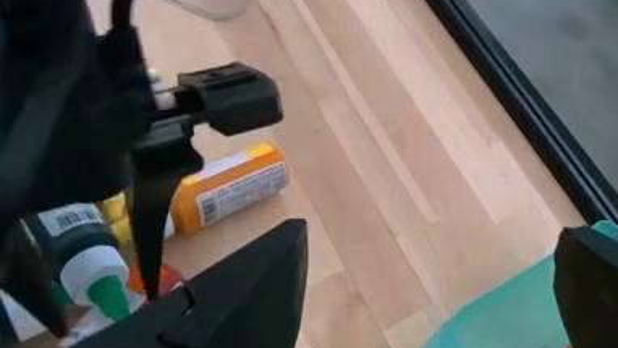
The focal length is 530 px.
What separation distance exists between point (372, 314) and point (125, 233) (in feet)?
0.532

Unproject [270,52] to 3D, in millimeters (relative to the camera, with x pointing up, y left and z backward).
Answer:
(102, 31, -448)

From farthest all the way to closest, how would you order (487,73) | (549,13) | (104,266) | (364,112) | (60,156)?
(549,13) > (487,73) > (364,112) > (104,266) > (60,156)

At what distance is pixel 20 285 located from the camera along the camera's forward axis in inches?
8.94

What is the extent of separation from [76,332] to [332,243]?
16.3 cm

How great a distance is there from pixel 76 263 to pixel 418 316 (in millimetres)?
214

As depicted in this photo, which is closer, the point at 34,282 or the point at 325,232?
the point at 34,282

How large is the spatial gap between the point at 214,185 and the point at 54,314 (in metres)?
0.115

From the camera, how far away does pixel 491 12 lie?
2103mm

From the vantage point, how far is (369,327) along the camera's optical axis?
0.349m

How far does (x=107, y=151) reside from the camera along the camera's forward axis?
0.562 ft

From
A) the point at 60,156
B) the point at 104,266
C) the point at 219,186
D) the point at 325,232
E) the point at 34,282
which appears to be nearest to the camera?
the point at 60,156

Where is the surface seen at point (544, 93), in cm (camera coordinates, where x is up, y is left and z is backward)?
(31.4, -91.5, -192.8)

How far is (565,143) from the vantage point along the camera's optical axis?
18.91 inches

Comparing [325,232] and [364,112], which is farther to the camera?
[364,112]

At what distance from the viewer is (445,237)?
0.403m

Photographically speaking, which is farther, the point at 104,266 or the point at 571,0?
the point at 571,0

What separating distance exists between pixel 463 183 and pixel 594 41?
224.6 cm

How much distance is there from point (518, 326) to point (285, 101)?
0.248m

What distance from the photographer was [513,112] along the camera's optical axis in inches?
19.52

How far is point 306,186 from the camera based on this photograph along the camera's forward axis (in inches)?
15.38

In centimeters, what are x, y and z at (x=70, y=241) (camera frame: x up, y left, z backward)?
(-3.3, 11.5, -27.8)

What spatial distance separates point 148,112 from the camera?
0.174m
